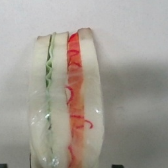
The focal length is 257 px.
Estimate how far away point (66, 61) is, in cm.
19.0
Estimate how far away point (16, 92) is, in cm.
23.0
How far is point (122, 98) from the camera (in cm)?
23.0
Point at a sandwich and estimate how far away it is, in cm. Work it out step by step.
Pixel: (65, 129)
Endpoints: (30, 136), (103, 134)
Span in pixels = sqrt((103 - 30)**2 + (136 - 134)**2) = 73 px
Physical span ~ 4.5 cm
Depth = focal length * physical span / span in pixels = 257 * 4.5 / 73 = 15.8 cm
